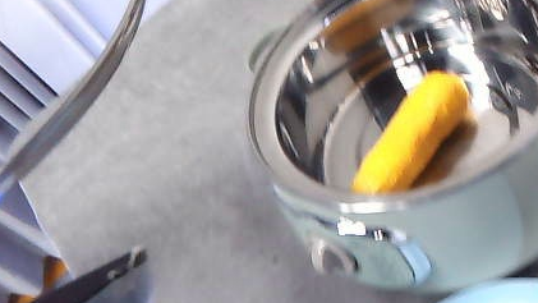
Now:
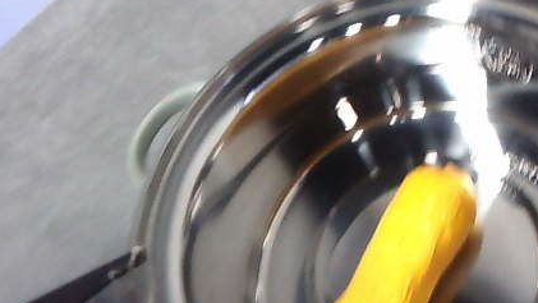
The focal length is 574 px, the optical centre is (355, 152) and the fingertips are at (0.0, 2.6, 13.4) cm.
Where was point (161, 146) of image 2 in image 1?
[264, 55]
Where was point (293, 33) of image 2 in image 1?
out of view
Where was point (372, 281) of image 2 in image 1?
[394, 134]
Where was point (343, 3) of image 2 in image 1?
out of view
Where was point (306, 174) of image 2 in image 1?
[360, 87]
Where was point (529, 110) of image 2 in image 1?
[504, 36]
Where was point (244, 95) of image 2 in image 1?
[320, 22]
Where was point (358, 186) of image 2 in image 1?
[394, 96]
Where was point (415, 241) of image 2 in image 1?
[423, 112]
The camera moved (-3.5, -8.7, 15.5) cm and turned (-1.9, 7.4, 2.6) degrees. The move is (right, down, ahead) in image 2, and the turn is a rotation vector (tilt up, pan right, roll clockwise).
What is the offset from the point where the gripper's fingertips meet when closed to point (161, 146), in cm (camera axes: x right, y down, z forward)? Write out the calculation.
Match in image 1: (264, 55)
Lens distortion: small
Without the rotation = (264, 55) rotated by (1.9, -7.4, -2.6) degrees = (180, 38)
Parallax in y = 38 - 146 = -108 px
Pixels from centre = 38 - 152 = -114 px
Depth = (focal length * move down - pixels from centre * move ahead) / parallax = (574 * (-8.7) - (-114) * 15.5) / (-108) = (-4993.8 - (-1767)) / (-108) = -3226.8 / (-108) = 29.9 cm
Right of the camera = (x - centre x) * depth / focal length = (161 - 355) * 29.9 / 574 = -10.1 cm
Down from the camera = (y - centre y) * depth / focal length = (146 - 152) * 29.9 / 574 = -0.3 cm
From the fingertips = (right, down, depth) - fingertips = (-10.1, -0.3, 29.9) - (0.0, 2.6, 13.4) = (-10.1, -2.9, 16.5) cm
Would closing now pinch that exact spot? no
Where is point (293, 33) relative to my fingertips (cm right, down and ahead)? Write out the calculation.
Match in image 1: out of view, so can't triangulate
Estimated depth ≈ 31.0 cm
Right of the camera = (x - centre x) * depth / focal length = (293 - 355) * 31.0 / 574 = -3.3 cm
Down from the camera = (y - centre y) * depth / focal length = (33 - 152) * 31.0 / 574 = -6.4 cm
From the fingertips = (right, down, depth) - fingertips = (-3.3, -6.4, 31.0) - (0.0, 2.6, 13.4) = (-3.3, -9.0, 17.6) cm
Would closing now pinch that exact spot? no
